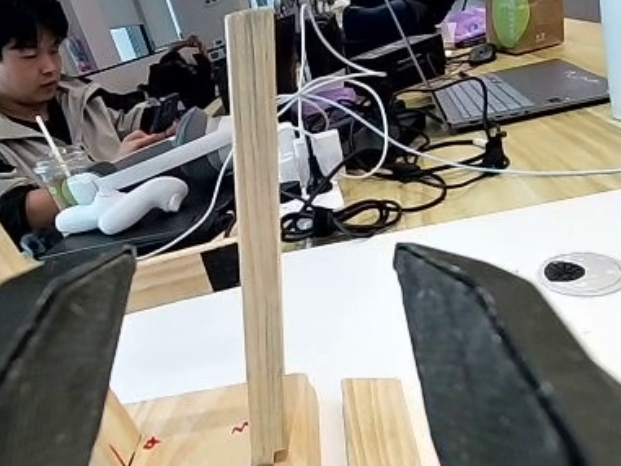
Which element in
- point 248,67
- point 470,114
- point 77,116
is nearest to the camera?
point 248,67

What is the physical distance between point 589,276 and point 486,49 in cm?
102.7

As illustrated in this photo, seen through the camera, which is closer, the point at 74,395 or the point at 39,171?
the point at 74,395

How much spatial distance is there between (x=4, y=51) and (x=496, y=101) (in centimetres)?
100.2

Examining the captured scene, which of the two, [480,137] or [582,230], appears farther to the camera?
[480,137]

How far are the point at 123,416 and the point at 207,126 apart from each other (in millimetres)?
567

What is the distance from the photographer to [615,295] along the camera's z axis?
14.10 inches

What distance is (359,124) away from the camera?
767 mm

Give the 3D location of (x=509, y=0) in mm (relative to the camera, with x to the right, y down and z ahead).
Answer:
(453, -534, 1184)

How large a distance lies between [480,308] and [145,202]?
26.08 inches

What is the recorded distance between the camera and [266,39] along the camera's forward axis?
196 millimetres

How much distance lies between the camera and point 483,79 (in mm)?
1013

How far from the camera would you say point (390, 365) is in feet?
1.130

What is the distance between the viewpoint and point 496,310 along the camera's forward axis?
0.226 ft

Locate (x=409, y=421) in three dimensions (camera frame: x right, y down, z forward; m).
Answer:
(0.052, 0.100, 0.273)

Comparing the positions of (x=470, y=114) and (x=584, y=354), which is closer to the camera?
(x=584, y=354)

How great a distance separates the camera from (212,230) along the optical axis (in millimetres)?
643

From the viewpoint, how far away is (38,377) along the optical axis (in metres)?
0.062

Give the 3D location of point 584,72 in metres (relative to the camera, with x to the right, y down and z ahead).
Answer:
(0.450, -0.266, 0.867)

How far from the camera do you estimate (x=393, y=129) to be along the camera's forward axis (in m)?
0.728

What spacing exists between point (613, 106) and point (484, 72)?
43.1 cm

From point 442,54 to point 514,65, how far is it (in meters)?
0.170

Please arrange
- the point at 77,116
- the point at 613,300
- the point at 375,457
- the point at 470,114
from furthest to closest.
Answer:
the point at 77,116 → the point at 470,114 → the point at 613,300 → the point at 375,457
